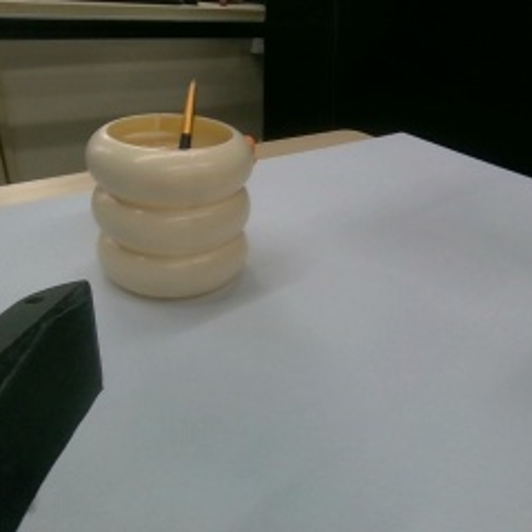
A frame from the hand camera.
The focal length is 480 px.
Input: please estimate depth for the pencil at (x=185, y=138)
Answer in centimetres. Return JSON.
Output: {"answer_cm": 32.2}
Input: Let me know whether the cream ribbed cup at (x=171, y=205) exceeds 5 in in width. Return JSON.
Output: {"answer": false}
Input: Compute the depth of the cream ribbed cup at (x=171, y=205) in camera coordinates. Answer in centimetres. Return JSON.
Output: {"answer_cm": 27.5}
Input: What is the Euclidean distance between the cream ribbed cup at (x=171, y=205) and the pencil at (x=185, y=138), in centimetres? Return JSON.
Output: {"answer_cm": 6.9}
